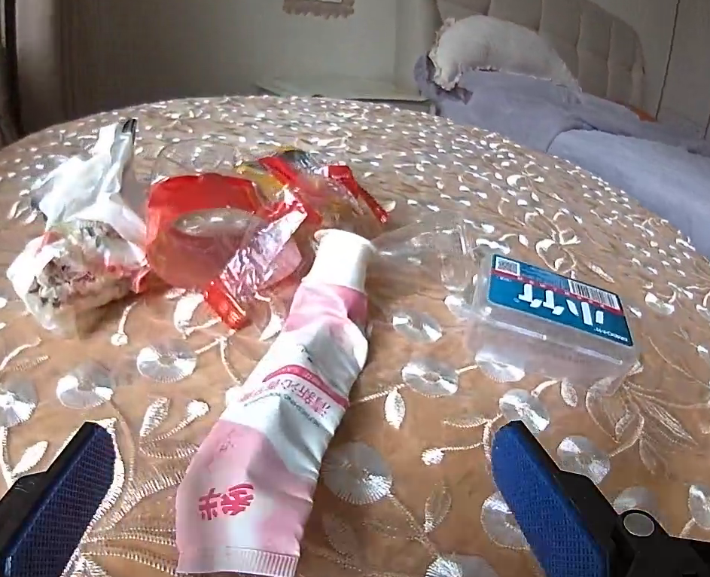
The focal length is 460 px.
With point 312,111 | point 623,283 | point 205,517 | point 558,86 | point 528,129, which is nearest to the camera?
point 205,517

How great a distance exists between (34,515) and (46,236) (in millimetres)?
147

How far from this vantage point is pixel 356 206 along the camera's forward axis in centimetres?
23.8

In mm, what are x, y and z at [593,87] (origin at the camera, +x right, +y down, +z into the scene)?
(1310, -1070, 2092)

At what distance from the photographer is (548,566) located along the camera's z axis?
0.252 feet

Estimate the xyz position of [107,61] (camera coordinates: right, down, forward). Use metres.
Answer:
(-0.726, -0.701, 1.136)

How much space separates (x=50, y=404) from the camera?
0.144m

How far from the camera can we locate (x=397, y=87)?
1.507m

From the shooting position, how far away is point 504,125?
121.6cm

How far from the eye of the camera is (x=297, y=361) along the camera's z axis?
0.161m

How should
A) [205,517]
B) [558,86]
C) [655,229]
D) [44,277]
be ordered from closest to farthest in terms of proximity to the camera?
[205,517] < [44,277] < [655,229] < [558,86]

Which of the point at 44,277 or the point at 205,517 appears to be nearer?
the point at 205,517

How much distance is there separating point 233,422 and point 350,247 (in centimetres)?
9.6

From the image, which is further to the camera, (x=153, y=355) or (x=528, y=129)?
(x=528, y=129)

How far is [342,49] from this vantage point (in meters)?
1.516

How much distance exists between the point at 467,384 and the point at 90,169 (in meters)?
0.226

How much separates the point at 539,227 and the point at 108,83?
1.344m

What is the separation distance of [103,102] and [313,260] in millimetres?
1359

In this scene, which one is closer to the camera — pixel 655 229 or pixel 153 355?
pixel 153 355

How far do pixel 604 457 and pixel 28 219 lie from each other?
14.21 inches

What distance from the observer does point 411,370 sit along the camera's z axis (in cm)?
19.5

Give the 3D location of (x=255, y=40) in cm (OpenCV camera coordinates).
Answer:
(-30.7, -82.7, 135.6)

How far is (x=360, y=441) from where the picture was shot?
0.526 feet
